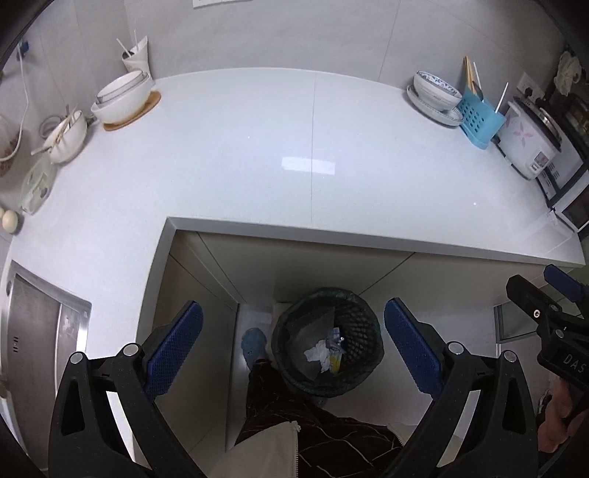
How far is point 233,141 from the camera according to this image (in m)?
0.360

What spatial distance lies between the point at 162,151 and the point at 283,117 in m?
0.242

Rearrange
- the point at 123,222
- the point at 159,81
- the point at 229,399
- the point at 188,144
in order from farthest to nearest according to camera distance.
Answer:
1. the point at 229,399
2. the point at 159,81
3. the point at 188,144
4. the point at 123,222

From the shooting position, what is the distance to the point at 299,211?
0.989 feet

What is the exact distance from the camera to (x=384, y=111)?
44.7 cm

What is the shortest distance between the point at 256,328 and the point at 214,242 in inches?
27.51

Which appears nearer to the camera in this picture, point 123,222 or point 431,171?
point 123,222

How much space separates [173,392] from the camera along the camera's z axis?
34.3 centimetres

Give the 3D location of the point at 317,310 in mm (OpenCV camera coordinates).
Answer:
(71, 195, 620)

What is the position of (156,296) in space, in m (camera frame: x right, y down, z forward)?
(-0.189, 0.076, 0.269)

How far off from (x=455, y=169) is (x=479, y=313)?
1248 mm

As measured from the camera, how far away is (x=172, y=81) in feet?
1.657

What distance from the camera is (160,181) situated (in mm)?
317

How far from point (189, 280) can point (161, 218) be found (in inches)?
7.74

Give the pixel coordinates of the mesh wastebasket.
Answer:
[327, 342]

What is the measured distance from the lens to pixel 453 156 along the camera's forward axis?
40.2cm

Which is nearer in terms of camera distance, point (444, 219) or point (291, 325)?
point (444, 219)

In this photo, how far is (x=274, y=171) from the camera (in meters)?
0.331
